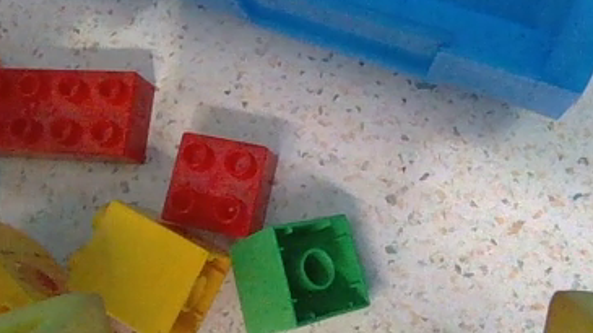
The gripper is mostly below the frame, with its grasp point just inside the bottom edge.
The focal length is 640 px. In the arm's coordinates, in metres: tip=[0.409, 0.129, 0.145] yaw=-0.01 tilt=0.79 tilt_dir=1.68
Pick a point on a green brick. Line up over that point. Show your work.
Green brick: at (301, 275)
Going straight down, the gripper lands at: (370, 313)
Error right in the picture ~ -0.020 m
Error up in the picture ~ 0.012 m
Picture right, in the arm's axes = (cos(yaw), sin(yaw)) = (cos(-0.01), sin(-0.01)) = (1.000, -0.010)
Picture up, in the arm's axes = (-sin(yaw), cos(yaw)) = (0.010, 1.000)
Move = error right * picture right + error up * picture up = -0.020 * (1.000, -0.010) + 0.012 * (0.010, 1.000) = (-0.020, 0.012) m
Target = tip + move = (0.409, 0.129) + (-0.020, 0.012) = (0.389, 0.141) m
Distance to move = sqrt((-0.020)**2 + 0.012**2) = 0.023 m
Lined up already (within 0.02 m)? 0.023 >= 0.02, so no
